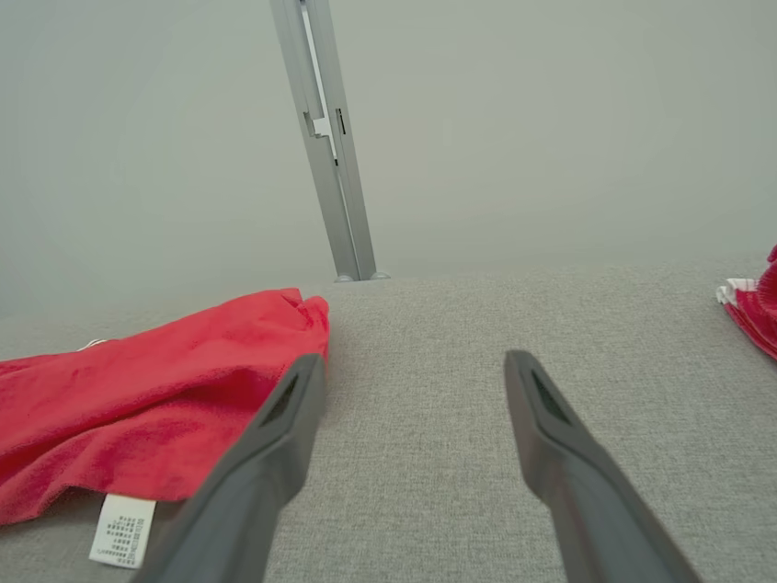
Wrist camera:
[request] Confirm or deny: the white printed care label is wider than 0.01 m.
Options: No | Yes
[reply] Yes
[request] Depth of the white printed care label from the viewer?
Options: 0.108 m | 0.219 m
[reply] 0.219 m
